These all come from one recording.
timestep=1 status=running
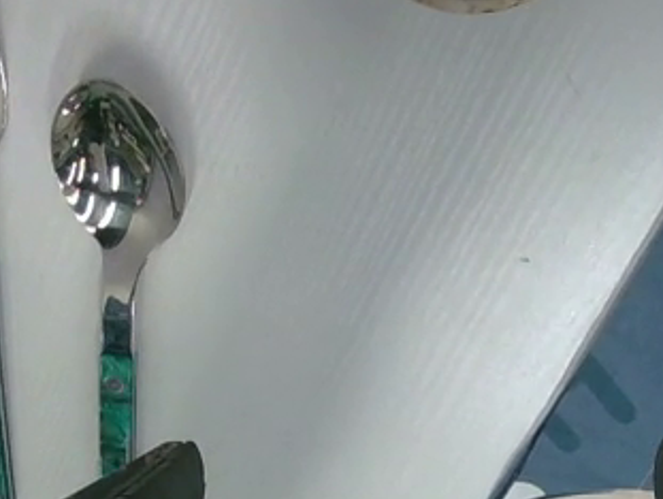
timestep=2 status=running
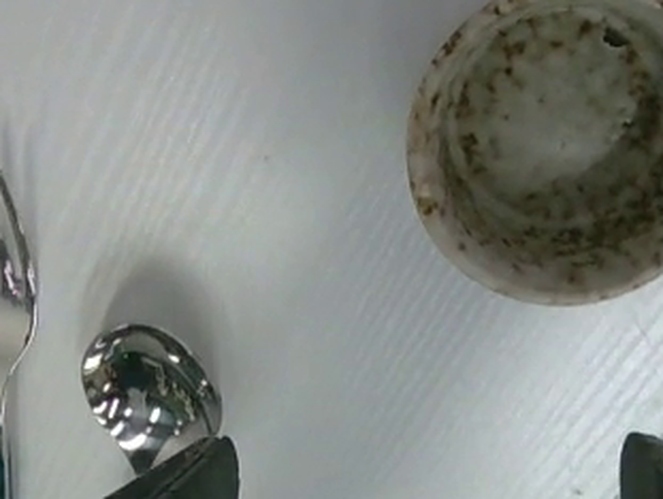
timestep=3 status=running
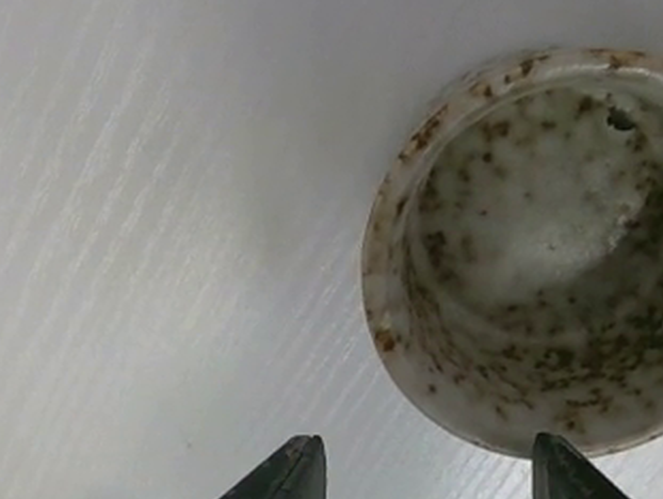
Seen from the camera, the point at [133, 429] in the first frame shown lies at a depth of 32.1 centimetres.
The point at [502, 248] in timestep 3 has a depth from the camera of 17.1 centimetres.
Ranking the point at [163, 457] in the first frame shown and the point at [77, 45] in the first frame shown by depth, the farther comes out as the point at [77, 45] in the first frame shown.
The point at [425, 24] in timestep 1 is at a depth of 26.1 centimetres.
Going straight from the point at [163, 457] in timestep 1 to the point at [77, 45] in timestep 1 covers 17.8 centimetres.
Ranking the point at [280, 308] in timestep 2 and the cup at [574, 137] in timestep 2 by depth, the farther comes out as the point at [280, 308] in timestep 2.
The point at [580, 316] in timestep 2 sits 23.5 centimetres from the camera.
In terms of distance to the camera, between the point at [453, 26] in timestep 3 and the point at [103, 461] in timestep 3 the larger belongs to the point at [103, 461] in timestep 3.
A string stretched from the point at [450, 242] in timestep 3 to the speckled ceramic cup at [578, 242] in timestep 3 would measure 2.7 centimetres.
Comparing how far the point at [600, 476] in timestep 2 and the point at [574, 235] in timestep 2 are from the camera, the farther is the point at [600, 476] in timestep 2.
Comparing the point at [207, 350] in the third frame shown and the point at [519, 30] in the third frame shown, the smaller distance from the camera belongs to the point at [519, 30] in the third frame shown.
